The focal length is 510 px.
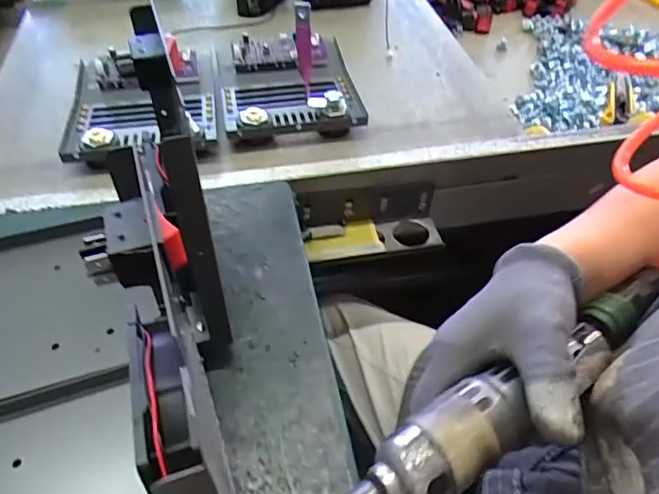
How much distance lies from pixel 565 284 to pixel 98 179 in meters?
0.425

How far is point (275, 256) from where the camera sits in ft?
1.436

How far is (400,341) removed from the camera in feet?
1.882

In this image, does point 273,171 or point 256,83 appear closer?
point 273,171

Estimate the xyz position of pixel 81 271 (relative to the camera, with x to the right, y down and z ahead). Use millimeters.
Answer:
(-193, 19, 396)

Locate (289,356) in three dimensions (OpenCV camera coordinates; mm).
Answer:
(-29, 80, 372)

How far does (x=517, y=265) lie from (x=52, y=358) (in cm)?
31.6

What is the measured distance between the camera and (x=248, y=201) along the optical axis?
48.0cm

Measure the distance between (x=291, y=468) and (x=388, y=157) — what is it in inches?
12.63

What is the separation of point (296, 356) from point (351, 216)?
225 millimetres

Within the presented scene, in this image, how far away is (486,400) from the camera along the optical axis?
10.26 inches

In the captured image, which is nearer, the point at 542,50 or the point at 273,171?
the point at 273,171

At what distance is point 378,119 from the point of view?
57.0cm

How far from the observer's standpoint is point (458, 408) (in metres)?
0.255

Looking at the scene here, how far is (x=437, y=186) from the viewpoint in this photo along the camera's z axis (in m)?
0.555

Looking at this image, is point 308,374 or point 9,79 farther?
point 9,79

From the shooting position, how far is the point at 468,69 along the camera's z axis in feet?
2.359

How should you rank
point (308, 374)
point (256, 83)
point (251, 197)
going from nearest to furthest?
point (308, 374)
point (251, 197)
point (256, 83)

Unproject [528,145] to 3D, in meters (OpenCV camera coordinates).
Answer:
(0.213, -0.109, 0.548)

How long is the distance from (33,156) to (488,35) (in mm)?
729

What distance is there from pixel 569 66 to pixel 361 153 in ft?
1.521

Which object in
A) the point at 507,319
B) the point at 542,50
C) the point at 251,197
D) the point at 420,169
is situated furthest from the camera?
the point at 542,50

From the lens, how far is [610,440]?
264 mm
